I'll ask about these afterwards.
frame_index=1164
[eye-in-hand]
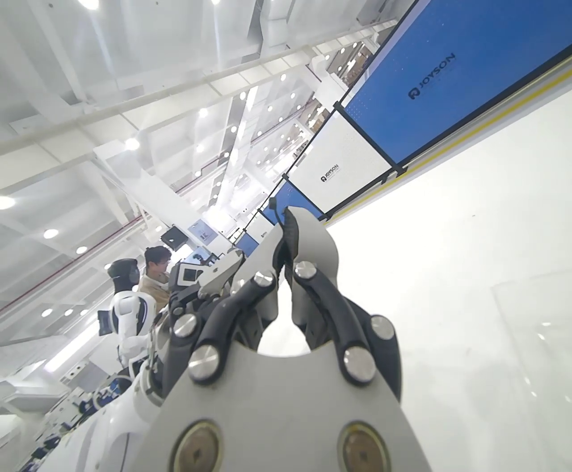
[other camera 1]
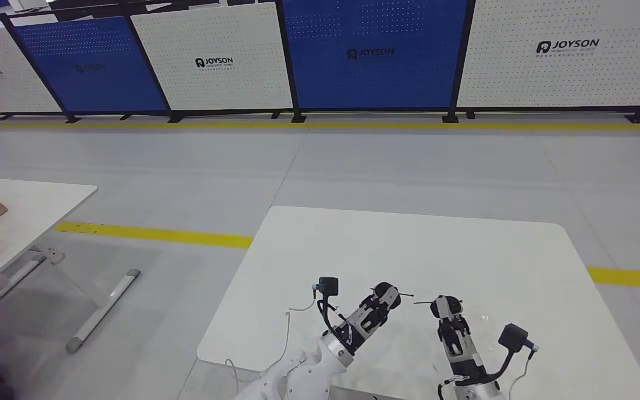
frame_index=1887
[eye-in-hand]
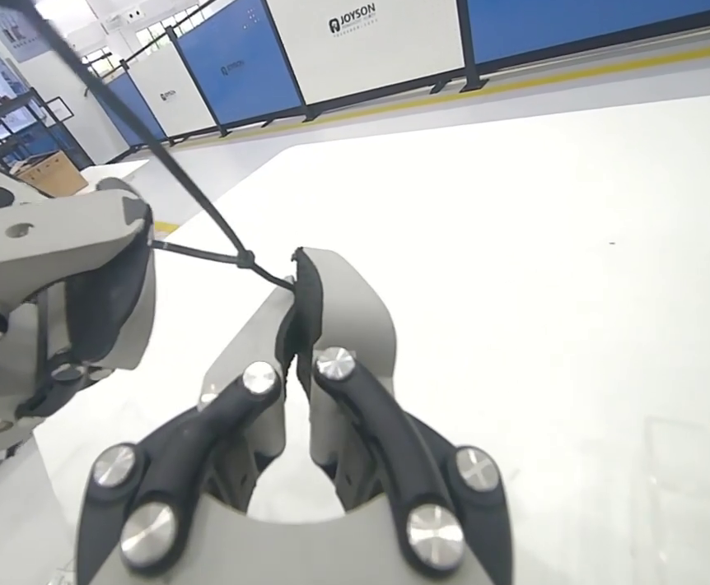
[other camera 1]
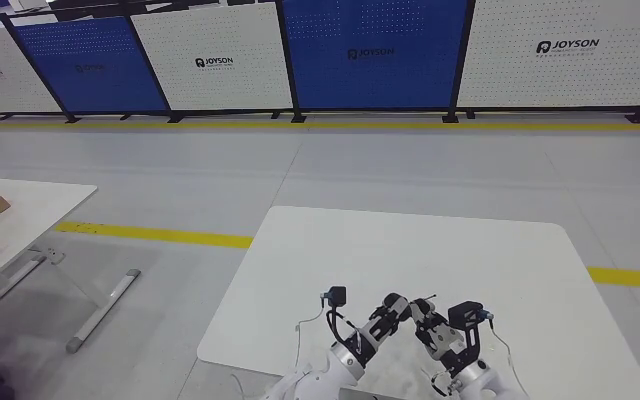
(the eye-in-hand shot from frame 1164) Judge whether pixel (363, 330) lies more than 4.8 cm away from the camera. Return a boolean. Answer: true
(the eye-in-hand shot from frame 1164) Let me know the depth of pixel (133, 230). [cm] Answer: About 508 cm from the camera.
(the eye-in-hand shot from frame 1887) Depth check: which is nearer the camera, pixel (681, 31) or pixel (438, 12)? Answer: That would be pixel (681, 31).
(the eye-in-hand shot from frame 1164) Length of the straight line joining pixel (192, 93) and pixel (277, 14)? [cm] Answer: approx 277 cm
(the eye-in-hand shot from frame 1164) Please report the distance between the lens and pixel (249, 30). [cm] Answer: It's 474 cm away.
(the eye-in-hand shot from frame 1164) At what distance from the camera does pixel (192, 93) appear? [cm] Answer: The camera is 442 cm from pixel (192, 93).
